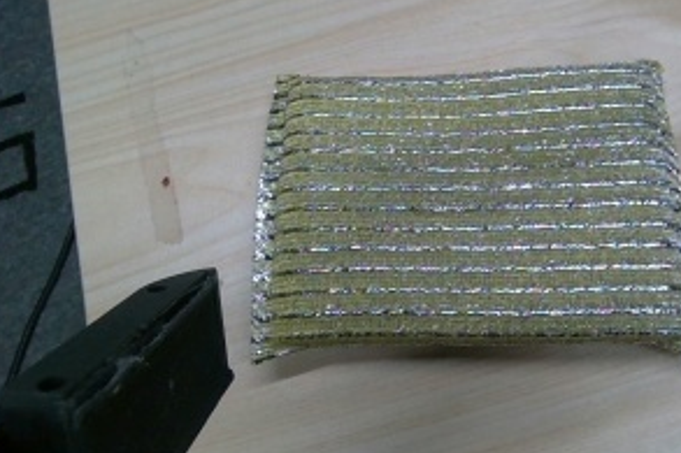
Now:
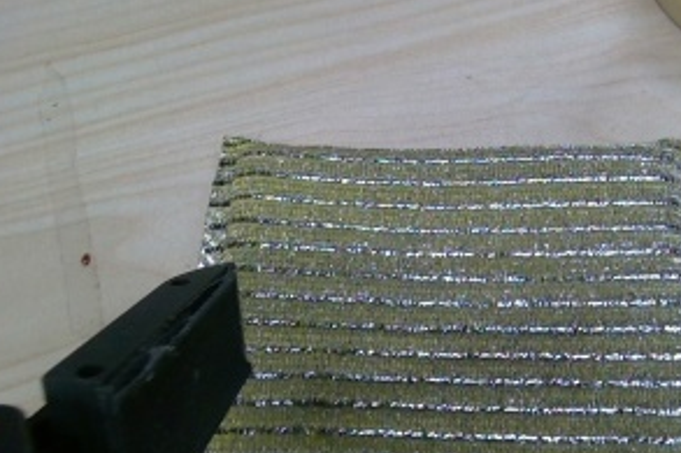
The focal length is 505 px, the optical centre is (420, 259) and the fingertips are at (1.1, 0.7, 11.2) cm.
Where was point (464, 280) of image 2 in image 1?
[478, 171]
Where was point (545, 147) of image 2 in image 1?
[541, 67]
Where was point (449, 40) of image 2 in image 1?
out of view
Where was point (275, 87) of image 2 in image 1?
[317, 39]
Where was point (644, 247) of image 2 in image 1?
[626, 139]
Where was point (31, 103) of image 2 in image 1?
[116, 62]
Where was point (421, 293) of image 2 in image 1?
[444, 182]
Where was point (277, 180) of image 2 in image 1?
[324, 101]
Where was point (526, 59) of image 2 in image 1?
[524, 6]
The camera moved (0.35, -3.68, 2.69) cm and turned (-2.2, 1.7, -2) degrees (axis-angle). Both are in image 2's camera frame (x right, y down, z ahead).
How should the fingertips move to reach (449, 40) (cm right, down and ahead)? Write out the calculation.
Match in image 1: out of view, so can't triangulate
Depth by eye ~ 15.7 cm
Right of the camera = (x - centre x) * depth / focal length = (449 - 420) * 15.7 / 505 = 0.9 cm
Down from the camera = (y - centre y) * depth / focal length = (40 - 259) * 15.7 / 505 = -6.8 cm
Offset = (right, down, depth) - fingertips = (0.9, -6.8, 15.7) - (1.1, 0.7, 11.2) = (-0.2, -7.5, 4.5) cm
Would the fingertips close on that exact spot? no
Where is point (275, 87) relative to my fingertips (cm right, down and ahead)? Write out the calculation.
Match in image 1: (317, 39)
Lens distortion: small
Without the rotation = (317, 39) rotated by (2.2, -1.7, 2) degrees = (308, 10)
Parallax in y = 10 - 87 = -77 px
Pixels from centre = 10 - 259 = -249 px
Depth = (focal length * move down - pixels from centre * move ahead) / parallax = (505 * (-3.68) - (-249) * 2.69) / (-77) = (-1858.4 - (-669.81)) / (-77) = -1188.59 / (-77) = 15.4 cm
Right of the camera = (x - centre x) * depth / focal length = (275 - 420) * 15.4 / 505 = -4.4 cm
Down from the camera = (y - centre y) * depth / focal length = (87 - 259) * 15.4 / 505 = -5.2 cm
Offset = (right, down, depth) - fingertips = (-4.4, -5.2, 15.4) - (1.1, 0.7, 11.2) = (-5.5, -5.9, 4.2) cm
Would the fingertips close on that exact spot? no
